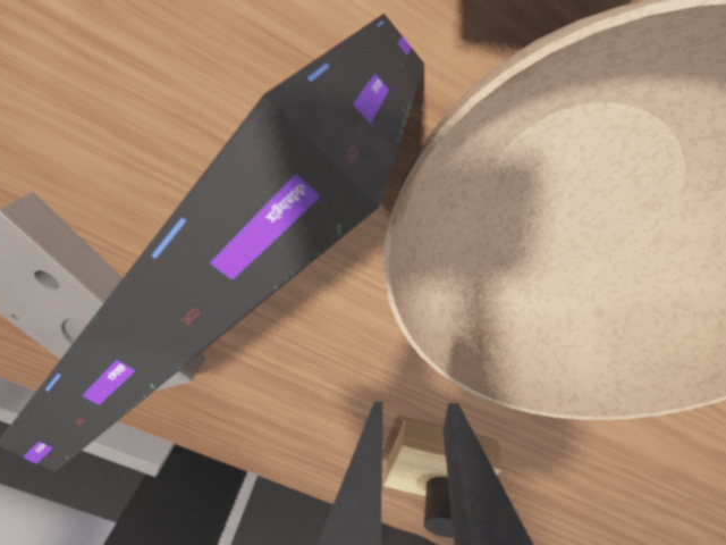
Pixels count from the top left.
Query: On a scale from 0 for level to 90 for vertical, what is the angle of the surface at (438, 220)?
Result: 44 degrees.
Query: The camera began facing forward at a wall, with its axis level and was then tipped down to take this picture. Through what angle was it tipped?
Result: 51 degrees.
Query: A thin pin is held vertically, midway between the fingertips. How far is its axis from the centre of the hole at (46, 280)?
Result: 230 mm.
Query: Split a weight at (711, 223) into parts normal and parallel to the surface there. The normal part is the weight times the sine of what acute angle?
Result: 51 degrees.
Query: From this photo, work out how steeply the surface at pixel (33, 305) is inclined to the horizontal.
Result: 0 degrees.
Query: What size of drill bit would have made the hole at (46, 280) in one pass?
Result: 15 mm.
